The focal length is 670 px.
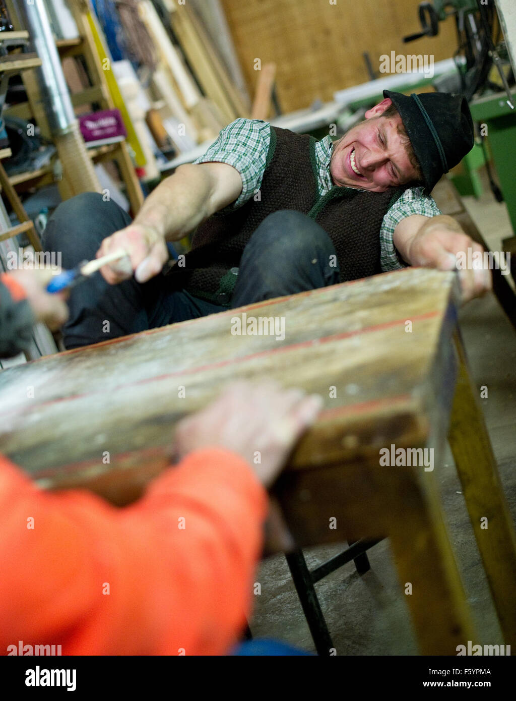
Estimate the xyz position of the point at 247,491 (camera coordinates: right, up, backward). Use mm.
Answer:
(-12, -153, -730)

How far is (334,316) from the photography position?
1106mm

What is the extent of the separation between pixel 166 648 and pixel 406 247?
1.33 metres

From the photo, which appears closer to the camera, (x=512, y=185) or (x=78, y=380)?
(x=78, y=380)

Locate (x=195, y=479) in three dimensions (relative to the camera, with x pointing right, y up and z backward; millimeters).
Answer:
(-68, -140, -732)

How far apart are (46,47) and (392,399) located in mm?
3417

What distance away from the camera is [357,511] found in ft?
2.49

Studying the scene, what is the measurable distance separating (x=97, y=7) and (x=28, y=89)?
2099 millimetres

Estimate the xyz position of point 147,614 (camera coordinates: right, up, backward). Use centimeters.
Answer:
(-11, -26, -66)

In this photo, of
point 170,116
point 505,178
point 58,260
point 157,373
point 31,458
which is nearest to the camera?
point 31,458

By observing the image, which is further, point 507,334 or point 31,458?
point 507,334

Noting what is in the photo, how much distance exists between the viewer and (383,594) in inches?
70.0

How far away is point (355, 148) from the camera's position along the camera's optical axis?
6.61 feet

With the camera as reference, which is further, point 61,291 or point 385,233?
point 385,233

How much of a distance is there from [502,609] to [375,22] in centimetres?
765

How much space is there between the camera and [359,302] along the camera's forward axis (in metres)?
1.15

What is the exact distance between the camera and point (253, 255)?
1.51 meters

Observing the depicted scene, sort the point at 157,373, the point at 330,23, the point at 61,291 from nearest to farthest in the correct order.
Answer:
1. the point at 157,373
2. the point at 61,291
3. the point at 330,23

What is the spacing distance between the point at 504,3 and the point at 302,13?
245 inches

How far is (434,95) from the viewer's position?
6.40 ft

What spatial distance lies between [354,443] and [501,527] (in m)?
0.68

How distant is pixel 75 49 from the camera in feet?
14.4

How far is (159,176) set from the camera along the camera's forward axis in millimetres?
4965
